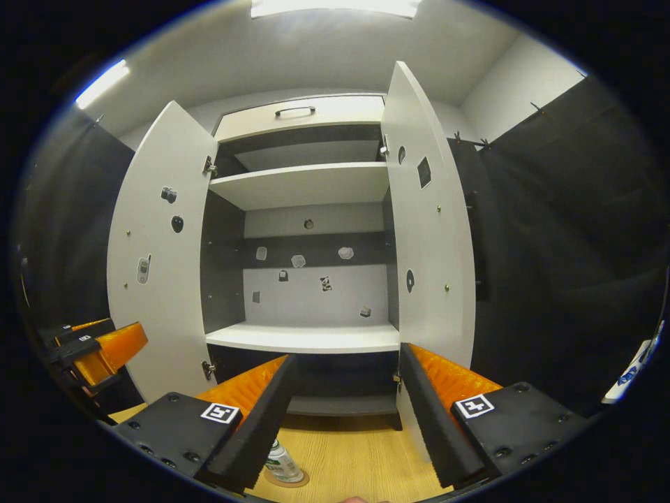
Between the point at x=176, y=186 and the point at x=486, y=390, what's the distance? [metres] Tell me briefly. About 0.569m.
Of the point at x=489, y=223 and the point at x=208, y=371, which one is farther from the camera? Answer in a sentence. The point at x=489, y=223 is more distant.
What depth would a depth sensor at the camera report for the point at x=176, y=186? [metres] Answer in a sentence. It's 0.374m away.
